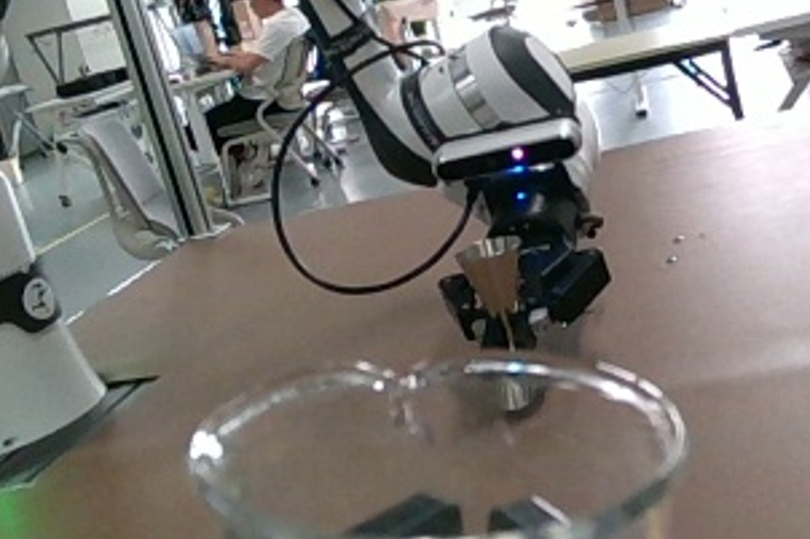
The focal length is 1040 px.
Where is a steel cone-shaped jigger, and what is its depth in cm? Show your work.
Pixel: (486, 261)
Opposite edges: (489, 240), (489, 309)
Apparent size = 309 - 240 = 69 px
True size ~ 5.0 cm
Depth = focal length * true size / apparent size = 1040 * 5.0 / 69 = 75.4 cm
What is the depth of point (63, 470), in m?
0.827
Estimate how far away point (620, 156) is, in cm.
143.0
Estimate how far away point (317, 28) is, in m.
0.852
